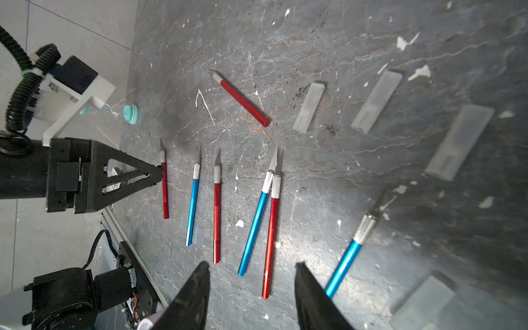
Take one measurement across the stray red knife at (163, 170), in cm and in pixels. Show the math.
Real size ≈ 12.8 cm
Opposite edges: (162, 143), (166, 218)
Size in pixels = √((166 - 162)² + (218 - 143)²) = 75 px
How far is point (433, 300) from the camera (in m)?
0.11
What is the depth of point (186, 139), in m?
0.30
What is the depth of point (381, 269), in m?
0.13
